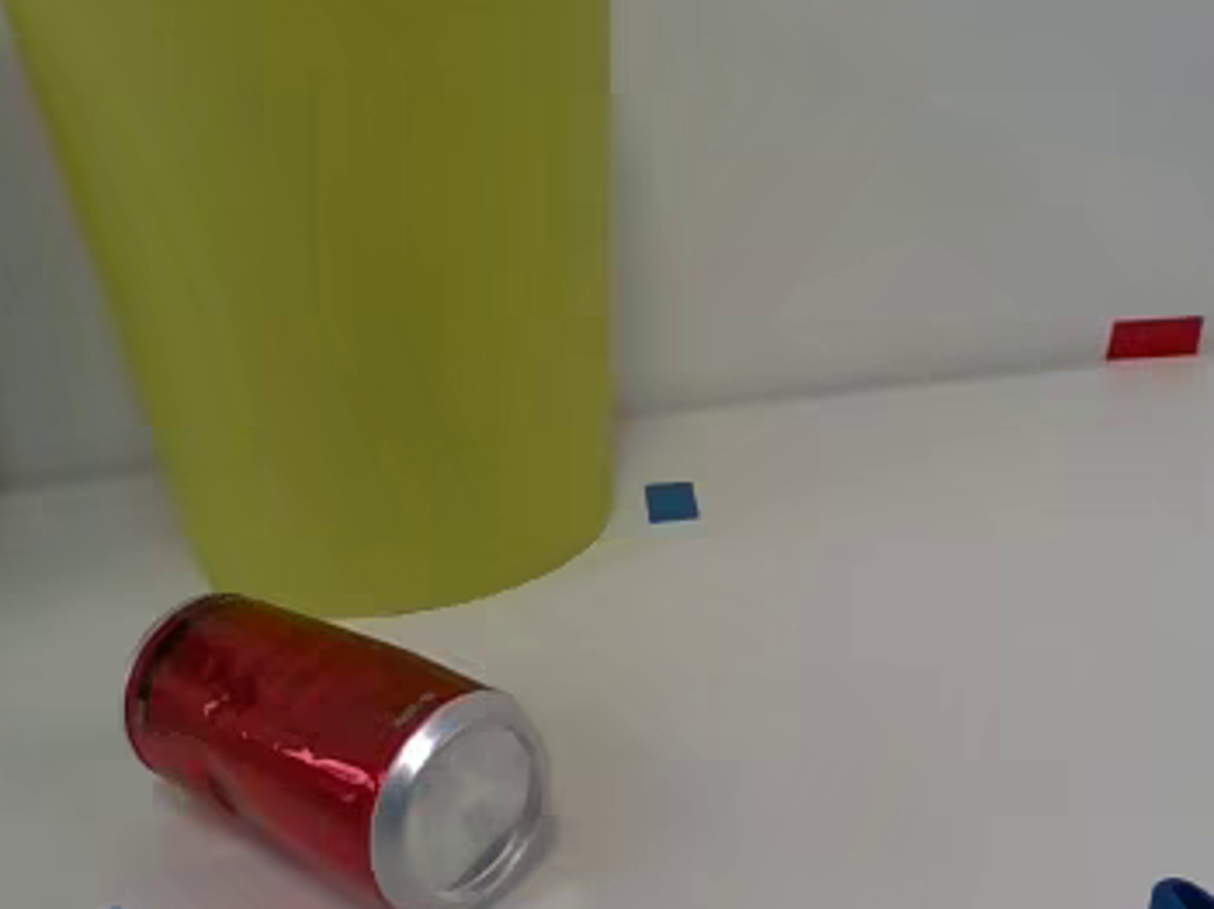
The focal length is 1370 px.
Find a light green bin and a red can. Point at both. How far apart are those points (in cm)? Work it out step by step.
Light green bin: at (334, 227), depth ~ 39.3 cm
Red can: at (345, 754), depth ~ 29.4 cm
Gap across the image ~ 13.9 cm
Depth gap = 39.3 - 29.4 = 9.9 cm
Total distance = sqrt(gap across the image**2 + depth gap**2) = sqrt(13.9**2 + 9.9**2) = 17.1 cm
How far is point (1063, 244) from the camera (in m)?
0.61
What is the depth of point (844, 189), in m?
0.59
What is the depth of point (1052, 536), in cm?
46.8
